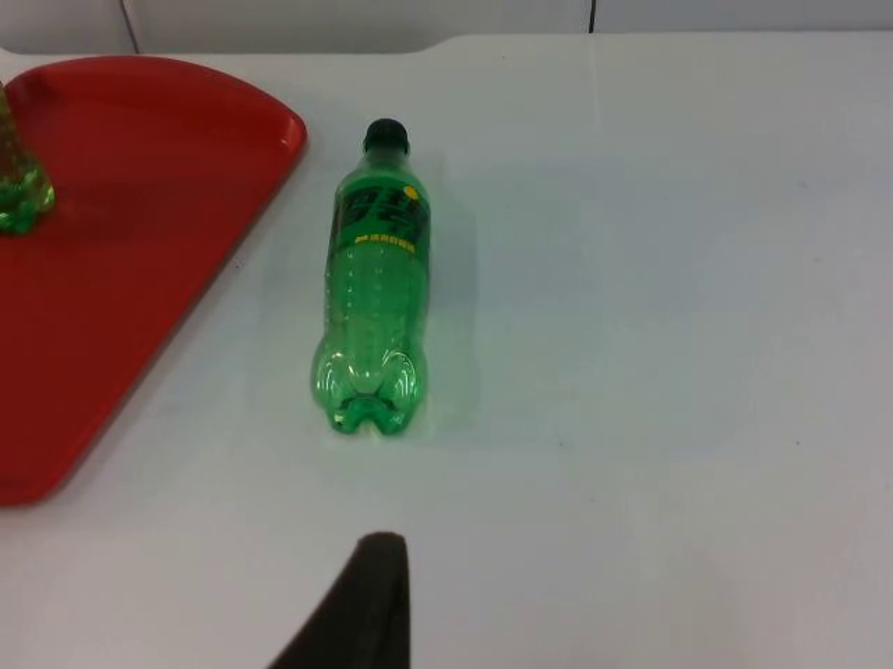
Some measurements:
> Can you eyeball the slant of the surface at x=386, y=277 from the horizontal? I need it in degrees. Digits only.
20
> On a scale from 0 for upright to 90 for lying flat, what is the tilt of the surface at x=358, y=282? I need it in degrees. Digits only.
78
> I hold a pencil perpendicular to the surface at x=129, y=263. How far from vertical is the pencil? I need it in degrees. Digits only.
1
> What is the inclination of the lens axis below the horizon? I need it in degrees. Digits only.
49
